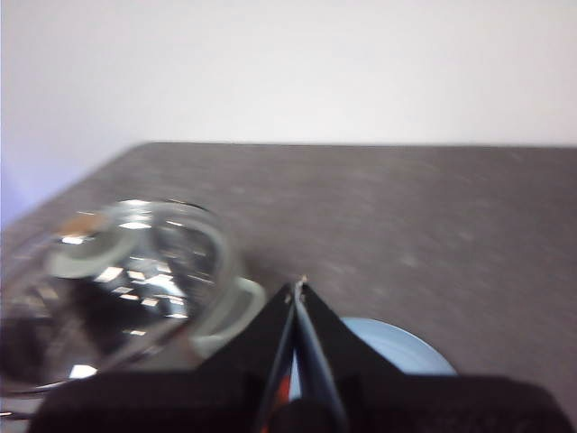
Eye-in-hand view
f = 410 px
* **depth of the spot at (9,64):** 109 cm
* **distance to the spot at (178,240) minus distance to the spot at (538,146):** -23 cm
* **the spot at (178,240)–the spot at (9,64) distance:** 99 cm
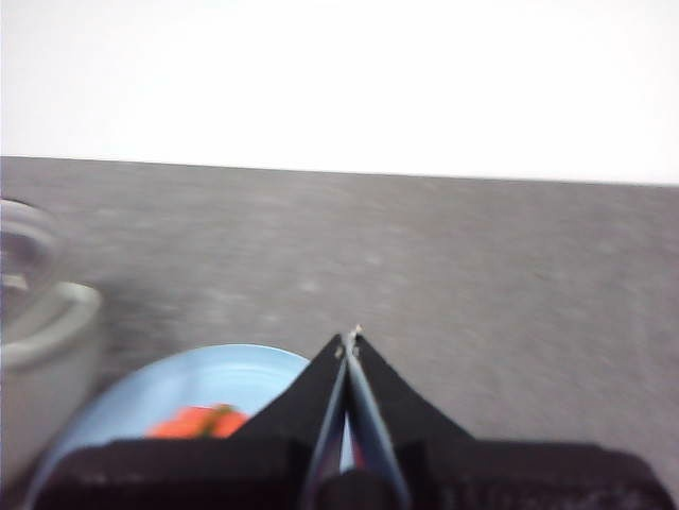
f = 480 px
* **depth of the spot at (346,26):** 69 cm
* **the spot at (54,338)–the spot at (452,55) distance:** 61 cm
